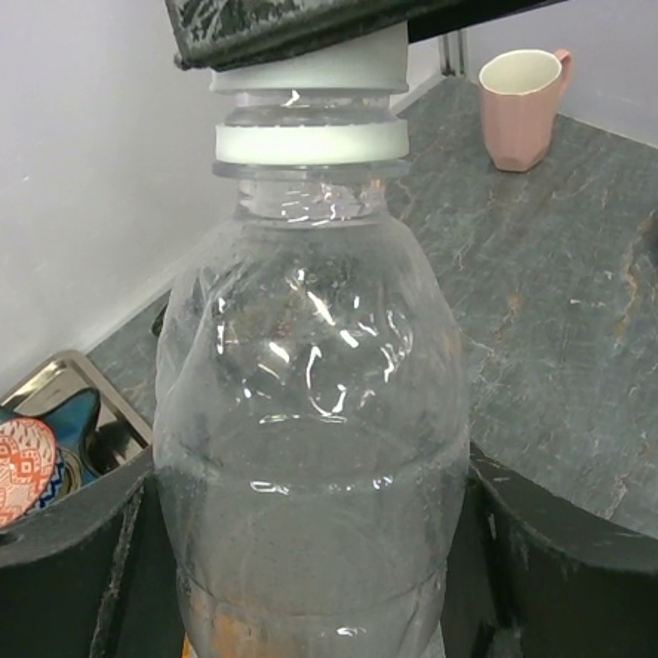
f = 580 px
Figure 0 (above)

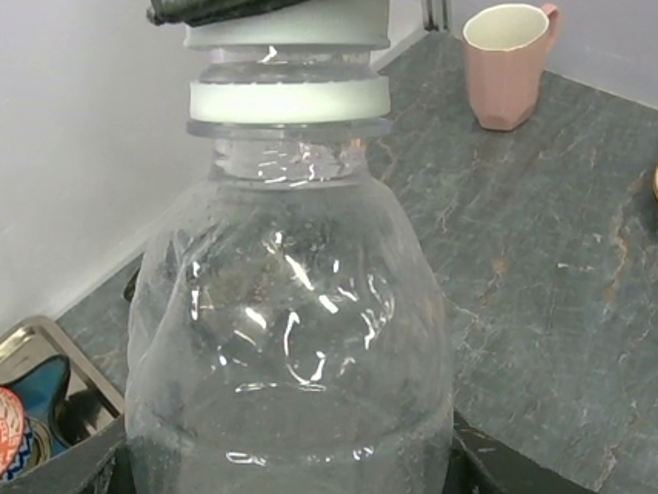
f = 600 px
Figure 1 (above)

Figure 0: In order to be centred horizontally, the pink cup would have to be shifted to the left.
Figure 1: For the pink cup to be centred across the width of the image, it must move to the left.
